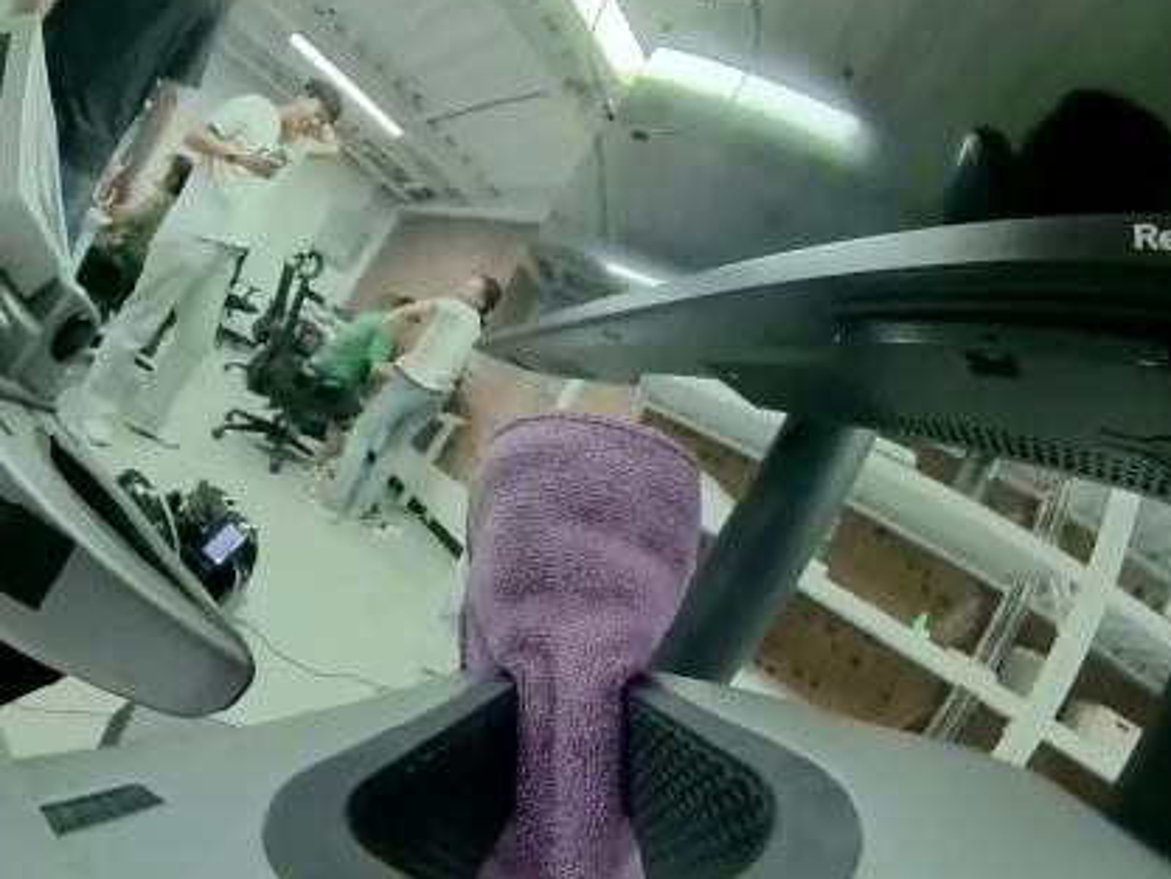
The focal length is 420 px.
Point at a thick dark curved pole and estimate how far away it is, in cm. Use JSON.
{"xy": [787, 515], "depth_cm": 20.2}
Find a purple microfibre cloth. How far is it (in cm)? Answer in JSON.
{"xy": [588, 509], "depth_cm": 10.6}
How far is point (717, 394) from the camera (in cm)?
154.8
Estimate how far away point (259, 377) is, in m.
2.02
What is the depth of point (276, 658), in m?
1.02
